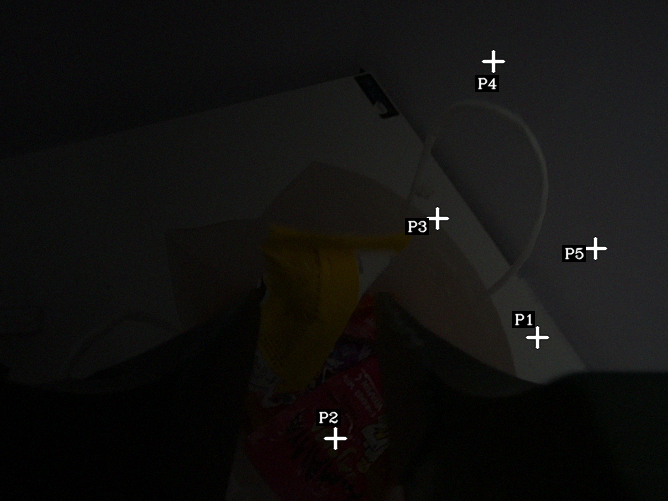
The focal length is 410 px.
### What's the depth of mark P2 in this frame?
Estimated at 26.0 centimetres.

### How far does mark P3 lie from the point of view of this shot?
About 58.4 centimetres from the camera.

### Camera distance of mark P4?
Its depth is about 47.9 centimetres.

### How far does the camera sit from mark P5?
I'd estimate 43.8 centimetres.

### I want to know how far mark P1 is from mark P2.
It's about 35.3 centimetres.

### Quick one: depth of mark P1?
The depth is 50.7 centimetres.

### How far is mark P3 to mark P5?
Around 20.4 centimetres, point to point.

